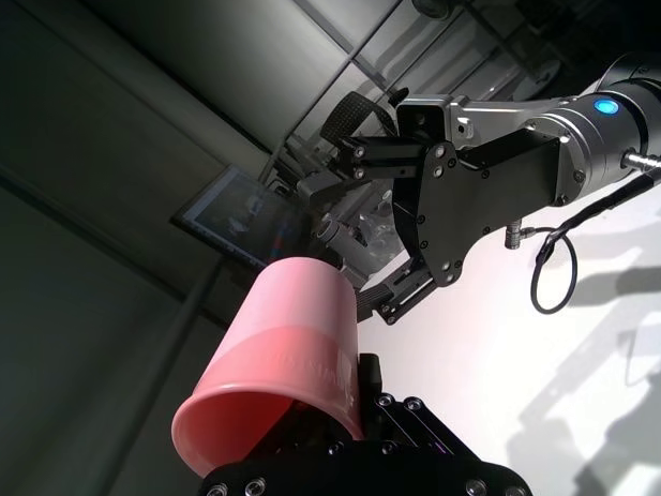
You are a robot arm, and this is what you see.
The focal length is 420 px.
the surface at column 27, row 121 distance from viewpoint	1.529 m
the surface at column 207, row 404 distance from viewpoint	0.154 m
depth excess of the surface at column 28, row 303 over the surface at column 301, row 447	0.873 m
the surface at column 540, row 28 to the surface at column 287, row 256 straight line	2.233 m
the surface at column 70, row 404 distance from viewpoint	0.896 m
3D distance between the surface at column 27, row 121 and the surface at column 28, row 303	0.890 m
the surface at column 540, row 28 distance to camera	2.427 m
